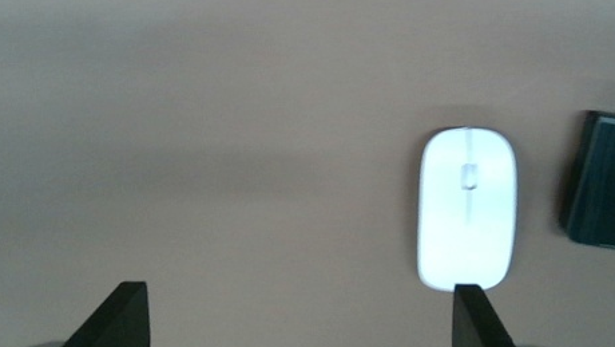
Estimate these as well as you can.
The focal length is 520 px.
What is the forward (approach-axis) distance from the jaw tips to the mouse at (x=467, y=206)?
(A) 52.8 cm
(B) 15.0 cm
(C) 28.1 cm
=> B
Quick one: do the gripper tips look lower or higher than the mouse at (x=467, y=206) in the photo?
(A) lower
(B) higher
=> A
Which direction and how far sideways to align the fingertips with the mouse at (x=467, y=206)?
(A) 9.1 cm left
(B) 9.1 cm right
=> B
